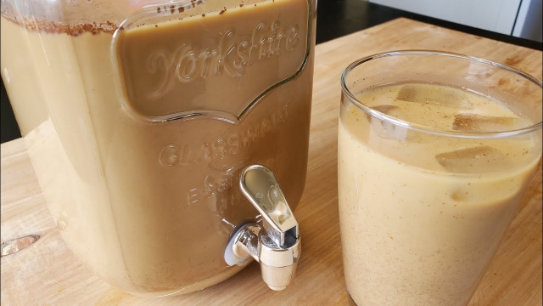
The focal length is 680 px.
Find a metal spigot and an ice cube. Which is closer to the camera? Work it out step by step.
Metal spigot: pixel (267, 235), depth ≈ 35.3 cm
Ice cube: pixel (473, 160), depth ≈ 31.2 cm
Compare the depths: 31.2 < 35.3
Closer: ice cube
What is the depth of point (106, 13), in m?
0.283
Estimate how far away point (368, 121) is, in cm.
32.9
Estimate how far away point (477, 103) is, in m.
0.370
